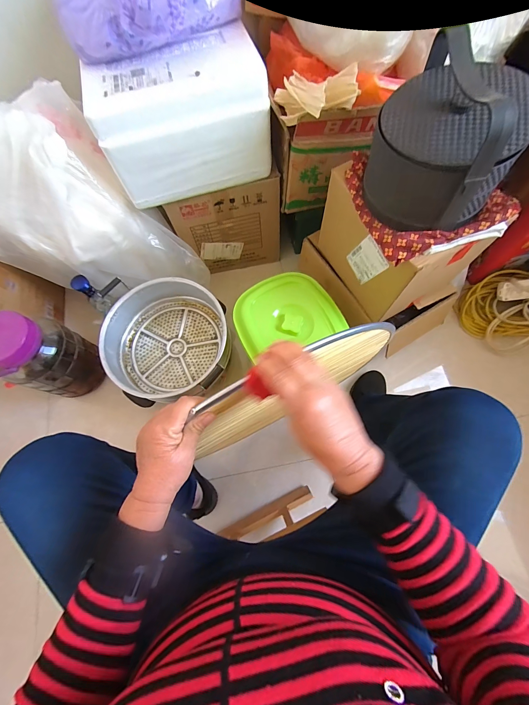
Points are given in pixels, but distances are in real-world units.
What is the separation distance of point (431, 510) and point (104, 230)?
0.82 meters

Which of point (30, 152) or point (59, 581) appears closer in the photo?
point (59, 581)

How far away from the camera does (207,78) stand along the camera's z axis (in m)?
0.53

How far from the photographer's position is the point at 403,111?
1.447 feet

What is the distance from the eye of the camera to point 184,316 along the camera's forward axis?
874 millimetres

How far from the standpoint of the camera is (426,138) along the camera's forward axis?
42.1 cm

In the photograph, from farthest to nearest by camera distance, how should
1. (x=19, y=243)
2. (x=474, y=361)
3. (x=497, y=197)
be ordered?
1. (x=474, y=361)
2. (x=19, y=243)
3. (x=497, y=197)

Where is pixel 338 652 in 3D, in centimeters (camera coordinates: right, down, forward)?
(5.3, 21.2, 20.7)

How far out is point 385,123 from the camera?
1.457 feet

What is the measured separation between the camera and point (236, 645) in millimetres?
225

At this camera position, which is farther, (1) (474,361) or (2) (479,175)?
(1) (474,361)

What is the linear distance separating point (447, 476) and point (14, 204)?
919mm

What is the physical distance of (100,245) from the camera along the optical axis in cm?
72.3

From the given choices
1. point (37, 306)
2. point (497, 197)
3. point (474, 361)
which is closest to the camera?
point (497, 197)

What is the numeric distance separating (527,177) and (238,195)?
2.214 ft

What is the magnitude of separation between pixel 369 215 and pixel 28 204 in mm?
703

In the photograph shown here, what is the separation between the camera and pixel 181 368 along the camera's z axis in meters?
0.82

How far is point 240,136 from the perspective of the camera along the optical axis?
0.59 meters

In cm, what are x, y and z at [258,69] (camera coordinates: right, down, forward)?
(-1.2, -52.8, 54.5)

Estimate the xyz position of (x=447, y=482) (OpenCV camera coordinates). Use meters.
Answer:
(0.227, 0.160, 0.362)

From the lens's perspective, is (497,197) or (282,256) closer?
(497,197)

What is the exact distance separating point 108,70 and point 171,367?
644 mm

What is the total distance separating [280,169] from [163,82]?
299 mm
